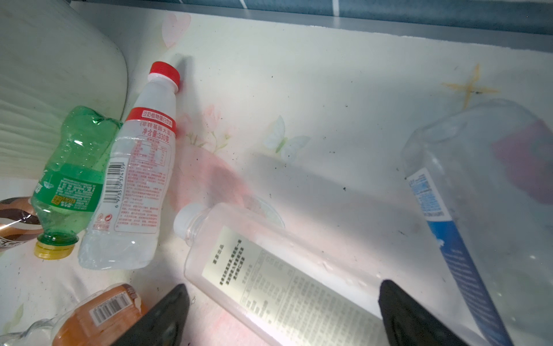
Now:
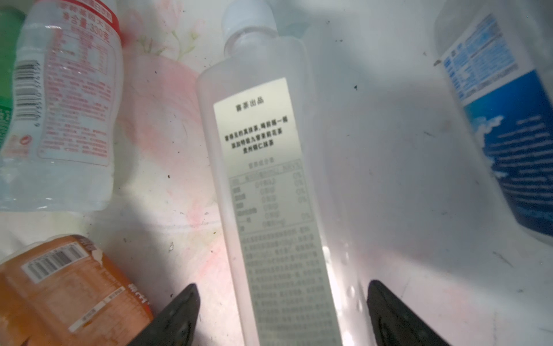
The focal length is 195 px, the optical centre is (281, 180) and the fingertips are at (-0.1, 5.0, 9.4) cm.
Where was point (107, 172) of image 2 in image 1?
[154, 238]
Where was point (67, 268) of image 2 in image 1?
[118, 314]
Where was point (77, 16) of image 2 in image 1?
[151, 130]
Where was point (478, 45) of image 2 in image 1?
[422, 188]
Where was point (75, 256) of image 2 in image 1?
[124, 304]
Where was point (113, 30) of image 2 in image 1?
[172, 132]
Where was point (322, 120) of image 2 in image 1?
[318, 211]
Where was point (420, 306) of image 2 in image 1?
out of view
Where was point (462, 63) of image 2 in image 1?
[417, 192]
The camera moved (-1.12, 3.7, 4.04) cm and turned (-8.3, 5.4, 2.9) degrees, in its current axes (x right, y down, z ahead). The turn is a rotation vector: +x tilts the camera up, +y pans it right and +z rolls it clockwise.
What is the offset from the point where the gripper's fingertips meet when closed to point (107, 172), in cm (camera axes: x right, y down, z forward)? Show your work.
In image 1: (154, 238)
Lens distortion: small, but non-square pixels can throw off triangulation
Estimated depth ~ 14.1 cm
Right of the camera = (x - centre x) * depth / focal length = (107 - 281) * 14.1 / 195 = -12.6 cm
Down from the camera = (y - centre y) * depth / focal length = (172 - 180) * 14.1 / 195 = -0.6 cm
Offset = (right, down, depth) - fingertips = (-12.6, -0.6, 14.1) - (-0.1, 5.0, 9.4) = (-12.5, -5.6, 4.7) cm
Between the fingers? no
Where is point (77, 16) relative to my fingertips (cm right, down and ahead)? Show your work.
In image 1: (151, 130)
Lens distortion: small
Without the rotation = (151, 130) rotated by (8.3, -5.4, -2.9) degrees = (112, 102)
Shift in y = 102 - 16 = 86 px
Pixels from centre = 102 - 180 = -78 px
Depth = (focal length * move down - pixels from centre * move ahead) / shift = (195 * 3.7 - (-78) * 4.04) / 86 = (721.5 - (-315.12)) / 86 = 1036.62 / 86 = 12.1 cm
Right of the camera ~ -12.6 cm
Down from the camera ~ -9.5 cm
Offset = (right, down, depth) - fingertips = (-12.6, -9.5, 12.1) - (-0.1, 5.0, 9.4) = (-12.5, -14.5, 2.7) cm
Between the fingers? no
